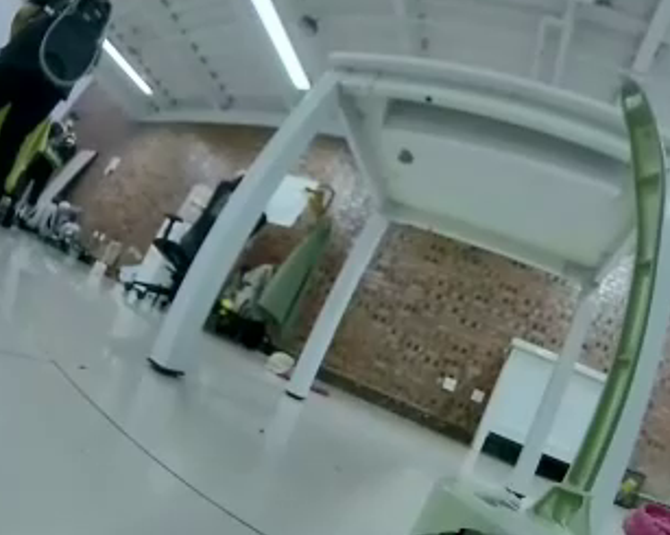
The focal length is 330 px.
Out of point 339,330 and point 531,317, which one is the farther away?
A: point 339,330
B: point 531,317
A: point 339,330
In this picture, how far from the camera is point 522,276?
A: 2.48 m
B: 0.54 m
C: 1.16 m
A: 2.48 m
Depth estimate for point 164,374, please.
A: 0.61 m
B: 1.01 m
A: 0.61 m
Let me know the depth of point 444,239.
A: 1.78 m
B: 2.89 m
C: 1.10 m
B: 2.89 m
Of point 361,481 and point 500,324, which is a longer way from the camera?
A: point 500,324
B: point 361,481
A: point 500,324
